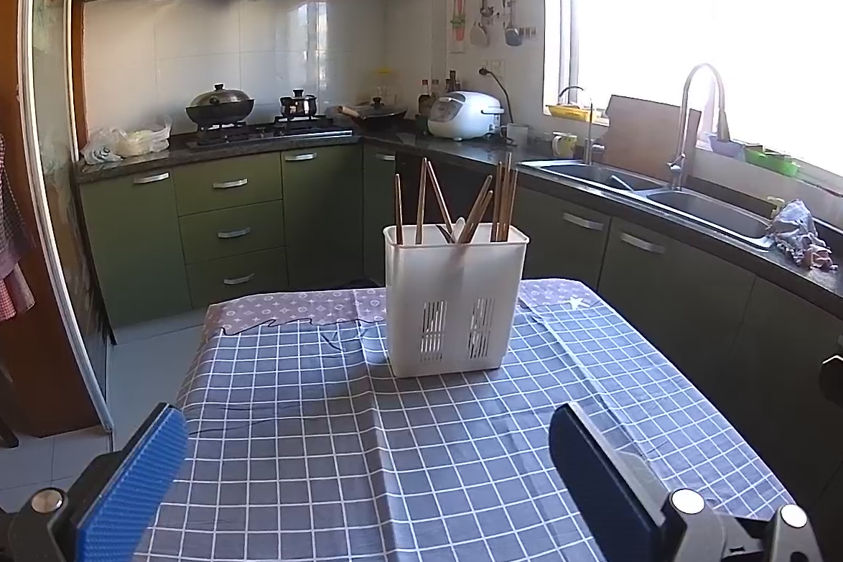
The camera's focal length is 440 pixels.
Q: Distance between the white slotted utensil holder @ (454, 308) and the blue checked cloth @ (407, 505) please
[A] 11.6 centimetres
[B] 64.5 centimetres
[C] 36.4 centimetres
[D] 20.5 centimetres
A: [D] 20.5 centimetres
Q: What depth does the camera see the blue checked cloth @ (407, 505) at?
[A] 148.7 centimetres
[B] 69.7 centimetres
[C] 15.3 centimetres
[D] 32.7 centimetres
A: [D] 32.7 centimetres
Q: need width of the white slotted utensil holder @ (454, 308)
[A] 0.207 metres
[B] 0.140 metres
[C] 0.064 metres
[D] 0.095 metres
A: [B] 0.140 metres
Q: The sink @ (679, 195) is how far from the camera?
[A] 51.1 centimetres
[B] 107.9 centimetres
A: [B] 107.9 centimetres
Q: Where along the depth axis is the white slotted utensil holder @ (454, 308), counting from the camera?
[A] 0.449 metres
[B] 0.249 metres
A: [A] 0.449 metres
